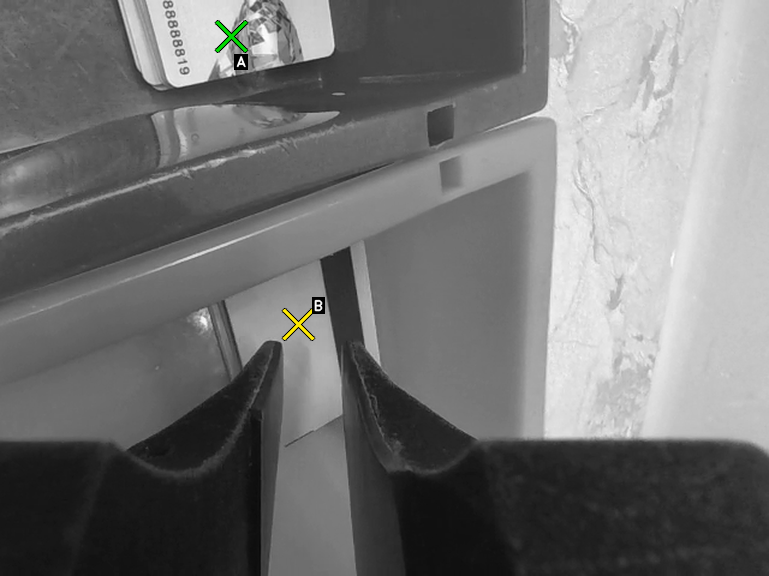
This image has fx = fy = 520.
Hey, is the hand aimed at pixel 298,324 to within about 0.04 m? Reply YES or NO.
YES
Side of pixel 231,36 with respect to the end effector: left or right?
left
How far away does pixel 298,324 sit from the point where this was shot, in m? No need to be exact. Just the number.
0.19
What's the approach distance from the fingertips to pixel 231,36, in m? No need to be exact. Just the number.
0.06
